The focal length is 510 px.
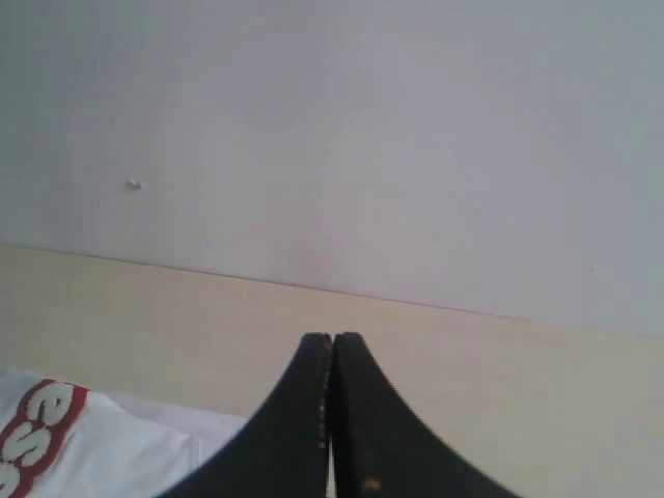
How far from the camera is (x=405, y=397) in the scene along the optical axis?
19.41 inches

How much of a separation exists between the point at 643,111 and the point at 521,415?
28.5cm

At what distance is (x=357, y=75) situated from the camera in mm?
477

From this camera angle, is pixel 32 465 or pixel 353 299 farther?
pixel 353 299

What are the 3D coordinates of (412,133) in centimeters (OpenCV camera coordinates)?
(7.9, -9.4, 49.4)

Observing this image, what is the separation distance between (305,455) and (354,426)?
0.011m

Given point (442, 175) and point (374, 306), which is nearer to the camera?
point (442, 175)

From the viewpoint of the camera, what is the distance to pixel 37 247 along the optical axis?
2.440 feet

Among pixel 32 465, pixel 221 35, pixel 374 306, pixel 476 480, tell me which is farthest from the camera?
pixel 374 306

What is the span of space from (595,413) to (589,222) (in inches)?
6.97

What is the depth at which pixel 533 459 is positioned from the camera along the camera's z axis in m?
0.435

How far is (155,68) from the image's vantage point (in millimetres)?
531

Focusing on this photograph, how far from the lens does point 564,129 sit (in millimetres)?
455

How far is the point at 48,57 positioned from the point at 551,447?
0.631 metres

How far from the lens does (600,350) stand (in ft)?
1.769

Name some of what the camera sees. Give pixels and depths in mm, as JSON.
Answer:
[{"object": "red logo", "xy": [37, 437], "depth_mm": 435}, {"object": "white T-shirt", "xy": [114, 447], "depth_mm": 428}]

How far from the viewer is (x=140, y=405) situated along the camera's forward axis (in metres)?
0.492

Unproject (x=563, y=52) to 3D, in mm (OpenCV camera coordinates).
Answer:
(190, -145, 421)
